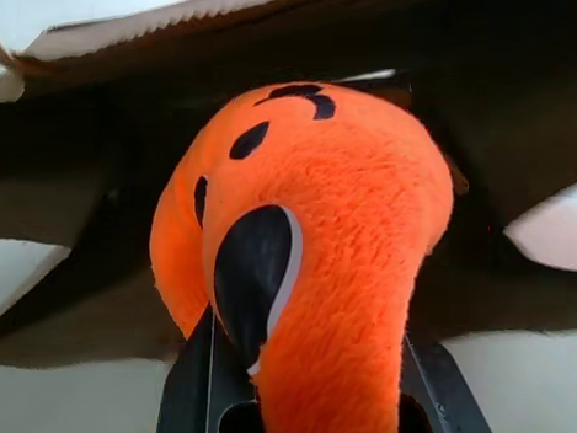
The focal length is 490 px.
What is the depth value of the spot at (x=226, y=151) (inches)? It's roughly 3.1 in from the lens.
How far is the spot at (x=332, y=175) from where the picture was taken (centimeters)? The depth is 6.4 cm.
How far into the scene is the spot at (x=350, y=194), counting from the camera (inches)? It's about 2.5 in away.
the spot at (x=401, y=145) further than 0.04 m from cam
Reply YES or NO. YES
